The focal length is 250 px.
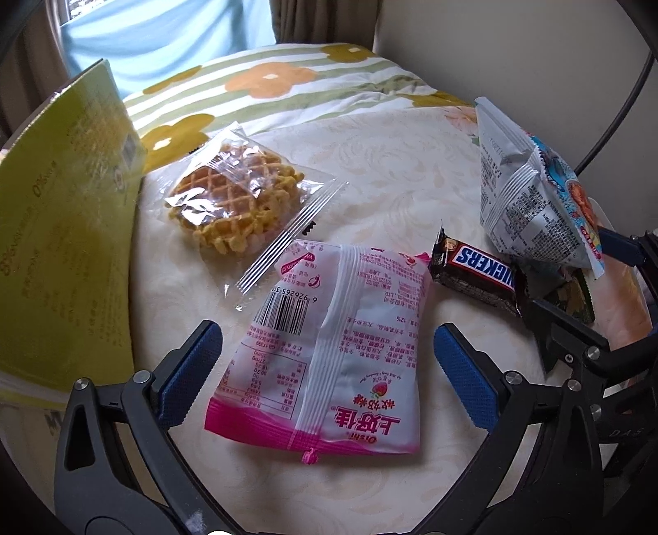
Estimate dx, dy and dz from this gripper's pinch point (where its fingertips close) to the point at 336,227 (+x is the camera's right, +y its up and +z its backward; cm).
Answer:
(0.5, 4.9, -2.0)

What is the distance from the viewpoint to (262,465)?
0.085 meters

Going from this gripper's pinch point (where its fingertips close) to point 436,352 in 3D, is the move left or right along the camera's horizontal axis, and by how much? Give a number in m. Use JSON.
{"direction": "right", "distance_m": 0.049}

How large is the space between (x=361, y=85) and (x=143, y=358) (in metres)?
0.762

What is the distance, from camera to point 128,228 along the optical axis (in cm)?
13.2

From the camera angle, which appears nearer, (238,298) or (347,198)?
(238,298)

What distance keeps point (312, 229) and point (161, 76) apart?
1289 mm

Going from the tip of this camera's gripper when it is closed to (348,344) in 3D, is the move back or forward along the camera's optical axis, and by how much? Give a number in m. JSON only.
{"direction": "back", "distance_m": 0.036}

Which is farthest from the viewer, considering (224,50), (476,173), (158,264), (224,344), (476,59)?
(224,50)

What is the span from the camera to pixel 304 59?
0.706m

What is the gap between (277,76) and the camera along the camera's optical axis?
24.61 inches

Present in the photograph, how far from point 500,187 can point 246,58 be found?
991mm

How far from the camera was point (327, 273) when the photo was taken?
101mm

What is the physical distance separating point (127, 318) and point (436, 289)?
0.176m

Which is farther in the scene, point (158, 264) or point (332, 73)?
point (332, 73)

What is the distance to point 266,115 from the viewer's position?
53.4cm

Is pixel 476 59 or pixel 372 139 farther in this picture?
pixel 476 59

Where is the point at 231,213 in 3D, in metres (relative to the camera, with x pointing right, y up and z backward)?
(-0.053, 0.021, -0.128)

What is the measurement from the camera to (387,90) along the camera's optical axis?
0.596 metres

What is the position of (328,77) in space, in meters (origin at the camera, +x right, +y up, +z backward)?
(-0.001, 0.525, -0.628)

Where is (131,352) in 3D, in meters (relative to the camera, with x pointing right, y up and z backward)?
(-0.108, -0.055, -0.098)

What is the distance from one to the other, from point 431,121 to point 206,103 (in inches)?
24.91

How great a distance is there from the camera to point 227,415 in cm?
8.6

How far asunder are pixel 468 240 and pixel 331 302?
108 mm

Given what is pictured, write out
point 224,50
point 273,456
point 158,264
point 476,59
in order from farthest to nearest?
point 224,50 > point 476,59 > point 158,264 > point 273,456

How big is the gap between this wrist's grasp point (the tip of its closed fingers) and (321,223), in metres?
0.056

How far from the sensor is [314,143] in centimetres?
19.7
